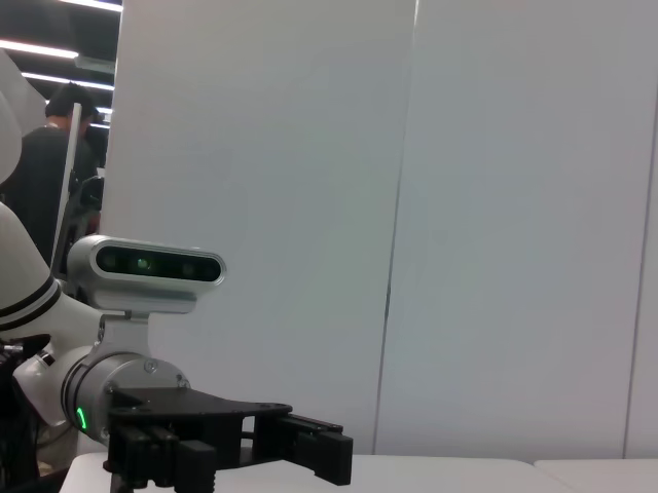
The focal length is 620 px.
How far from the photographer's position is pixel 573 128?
0.97m

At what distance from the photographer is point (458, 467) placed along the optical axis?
0.83 meters

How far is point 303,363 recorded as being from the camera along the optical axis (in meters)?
0.89

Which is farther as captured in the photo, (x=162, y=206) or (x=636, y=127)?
(x=636, y=127)

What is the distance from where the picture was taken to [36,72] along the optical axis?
12.001ft

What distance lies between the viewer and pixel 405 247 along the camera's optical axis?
0.93 meters

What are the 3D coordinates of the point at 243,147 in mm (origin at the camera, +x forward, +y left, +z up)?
(872, 128, 143)

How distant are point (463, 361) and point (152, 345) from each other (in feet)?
1.48

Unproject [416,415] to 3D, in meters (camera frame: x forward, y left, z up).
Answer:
(0.925, -0.121, -0.246)

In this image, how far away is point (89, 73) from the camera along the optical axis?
3722 mm

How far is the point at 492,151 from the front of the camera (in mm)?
951

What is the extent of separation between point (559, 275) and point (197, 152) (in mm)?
575

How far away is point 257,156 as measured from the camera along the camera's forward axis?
87.7 cm

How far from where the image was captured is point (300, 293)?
0.89 metres

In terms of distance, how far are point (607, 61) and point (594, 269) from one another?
1.071ft

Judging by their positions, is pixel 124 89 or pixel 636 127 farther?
pixel 636 127

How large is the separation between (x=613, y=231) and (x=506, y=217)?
0.18 meters

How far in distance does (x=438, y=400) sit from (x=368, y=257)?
0.782ft

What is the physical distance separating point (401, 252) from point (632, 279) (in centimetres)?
37.9

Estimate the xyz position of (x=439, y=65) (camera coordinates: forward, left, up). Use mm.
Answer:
(932, -155, 274)
